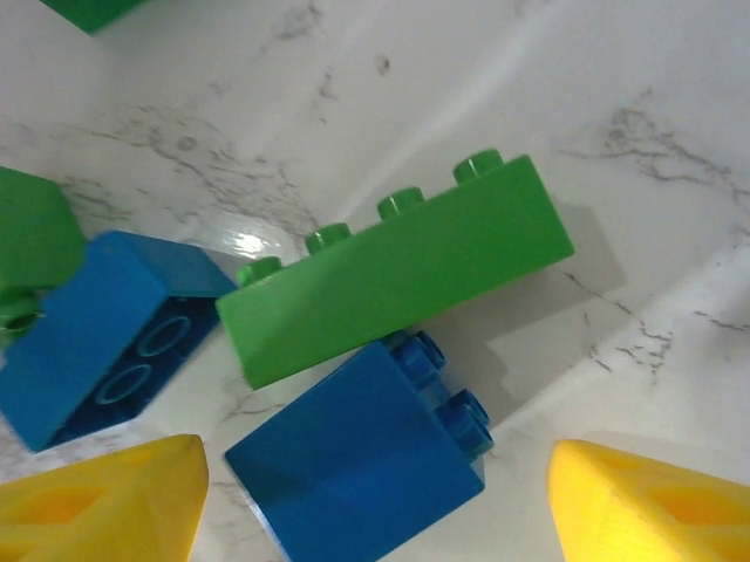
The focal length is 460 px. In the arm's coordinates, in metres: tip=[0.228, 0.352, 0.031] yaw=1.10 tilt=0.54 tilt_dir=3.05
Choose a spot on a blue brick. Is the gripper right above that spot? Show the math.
Blue brick: pixel (356, 457)
Spot straight below the gripper: (377, 462)
Gap right in the image: about -0.001 m
Gap up in the image: about 0.005 m
Image right, in the arm's axes = (cos(yaw), sin(yaw)) = (cos(1.10), sin(1.10)) = (0.454, 0.891)
Image up, in the arm's axes = (-sin(yaw), cos(yaw)) = (-0.891, 0.454)
Move = gap right * image right + gap up * image up = -0.001 * (0.454, 0.891) + 0.005 * (-0.891, 0.454) = (-0.005, 0.001) m
Target = tip + move = (0.228, 0.352) + (-0.005, 0.001) = (0.223, 0.353) m
Length of the move = sqrt((-0.005)^2 + 0.001^2) = 0.005 m
Lined up (within 0.02 m)? 0.005 < 0.02, so yes
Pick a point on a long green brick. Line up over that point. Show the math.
Long green brick: pixel (399, 275)
Spot straight below the gripper: (377, 462)
Gap right in the image: about 0.007 m
Gap up in the image: about 0.037 m
Image right, in the arm's axes = (cos(yaw), sin(yaw)) = (cos(1.10), sin(1.10)) = (0.454, 0.891)
Image up, in the arm's axes = (-sin(yaw), cos(yaw)) = (-0.891, 0.454)
Move = gap right * image right + gap up * image up = 0.007 * (0.454, 0.891) + 0.037 * (-0.891, 0.454) = (-0.030, 0.023) m
Target = tip + move = (0.228, 0.352) + (-0.030, 0.023) = (0.198, 0.375) m
Length of the move = sqrt((-0.030)^2 + 0.023^2) = 0.038 m
Already lined up (within 0.02 m)? 0.038 >= 0.02, so no
